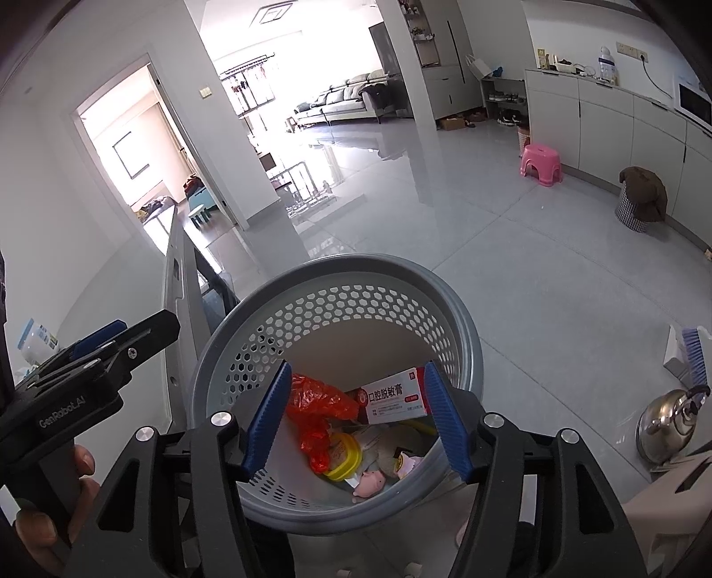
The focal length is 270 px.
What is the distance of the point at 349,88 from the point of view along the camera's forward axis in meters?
4.197

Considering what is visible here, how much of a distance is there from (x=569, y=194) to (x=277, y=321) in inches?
78.49

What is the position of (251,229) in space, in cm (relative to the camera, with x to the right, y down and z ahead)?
(-95.5, -66.4, 227.8)

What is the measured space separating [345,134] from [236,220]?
2.557 m

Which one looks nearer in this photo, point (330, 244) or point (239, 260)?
point (330, 244)

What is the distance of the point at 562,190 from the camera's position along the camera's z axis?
1.378 meters

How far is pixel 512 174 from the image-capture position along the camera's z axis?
65.10 inches

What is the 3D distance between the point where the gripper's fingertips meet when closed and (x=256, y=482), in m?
0.165

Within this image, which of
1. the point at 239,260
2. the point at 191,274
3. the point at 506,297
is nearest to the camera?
the point at 191,274

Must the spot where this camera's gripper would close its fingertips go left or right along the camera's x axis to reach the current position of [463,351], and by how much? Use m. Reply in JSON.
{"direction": "right", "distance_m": 0.072}

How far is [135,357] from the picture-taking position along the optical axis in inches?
3.87

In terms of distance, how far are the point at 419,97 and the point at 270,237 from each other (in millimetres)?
2527

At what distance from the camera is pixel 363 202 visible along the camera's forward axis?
194.1 centimetres

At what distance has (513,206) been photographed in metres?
1.411

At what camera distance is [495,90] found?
255.0 cm

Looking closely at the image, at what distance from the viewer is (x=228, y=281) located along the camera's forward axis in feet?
3.072

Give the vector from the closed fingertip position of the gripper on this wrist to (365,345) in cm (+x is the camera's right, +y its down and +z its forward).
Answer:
(0.9, 1.9, 22.6)

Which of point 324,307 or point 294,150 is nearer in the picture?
point 324,307

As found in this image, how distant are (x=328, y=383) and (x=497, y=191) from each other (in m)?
1.763

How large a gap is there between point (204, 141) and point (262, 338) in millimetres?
2227

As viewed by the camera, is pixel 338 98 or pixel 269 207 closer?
pixel 269 207

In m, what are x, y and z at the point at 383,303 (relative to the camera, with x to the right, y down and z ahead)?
(0.030, 0.000, 0.308)

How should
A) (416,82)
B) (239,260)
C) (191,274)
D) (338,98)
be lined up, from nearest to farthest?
(191,274) → (239,260) → (416,82) → (338,98)

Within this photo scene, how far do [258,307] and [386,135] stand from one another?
11.835 ft

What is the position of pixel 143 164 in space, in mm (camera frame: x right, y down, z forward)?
(-4560, -2964, 3906)

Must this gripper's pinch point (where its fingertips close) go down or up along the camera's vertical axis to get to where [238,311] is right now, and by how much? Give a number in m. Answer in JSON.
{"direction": "up", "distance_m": 0.028}

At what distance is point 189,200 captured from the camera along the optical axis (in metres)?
3.035
